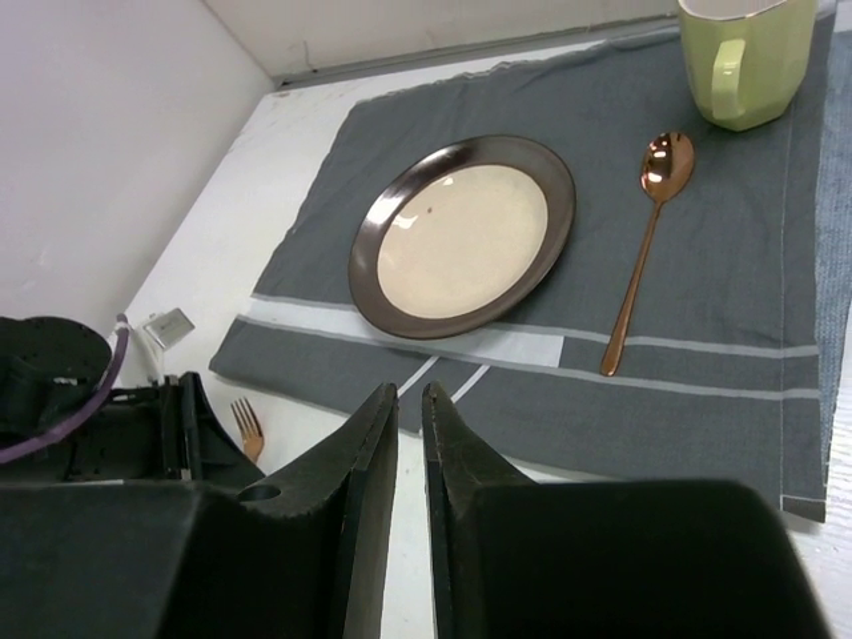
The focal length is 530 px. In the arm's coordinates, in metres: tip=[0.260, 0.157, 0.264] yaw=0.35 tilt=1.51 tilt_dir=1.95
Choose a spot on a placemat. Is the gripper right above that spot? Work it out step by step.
Placemat: at (692, 385)
Where the gripper would land: (600, 555)
Gap right in the image: about 0.080 m
Gap up in the image: about 0.093 m
Image right, in the arm's axes = (cos(yaw), sin(yaw)) = (cos(0.35), sin(0.35)) = (0.939, 0.343)
Image up, in the arm's axes = (-sin(yaw), cos(yaw)) = (-0.343, 0.939)
Move = gap right * image right + gap up * image up = 0.080 * (0.939, 0.343) + 0.093 * (-0.343, 0.939) = (0.043, 0.115) m
New position = tip + move = (0.260, 0.157) + (0.043, 0.115) = (0.303, 0.272) m
Distance to move = sqrt(0.043^2 + 0.115^2) = 0.123 m
Lined up (within 0.02 m)? 0.123 >= 0.02, so no
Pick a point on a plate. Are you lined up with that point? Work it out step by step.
Plate: at (459, 240)
Where the gripper would land: (600, 555)
Gap right in the image: about -0.071 m
Gap up in the image: about 0.279 m
Image right, in the arm's axes = (cos(yaw), sin(yaw)) = (cos(0.35), sin(0.35)) = (0.939, 0.343)
Image up, in the arm's axes = (-sin(yaw), cos(yaw)) = (-0.343, 0.939)
Move = gap right * image right + gap up * image up = -0.071 * (0.939, 0.343) + 0.279 * (-0.343, 0.939) = (-0.162, 0.238) m
New position = tip + move = (0.260, 0.157) + (-0.162, 0.238) = (0.098, 0.395) m
Distance to move = sqrt((-0.162)^2 + 0.238^2) = 0.288 m
Lined up (within 0.02 m)? 0.288 >= 0.02, so no
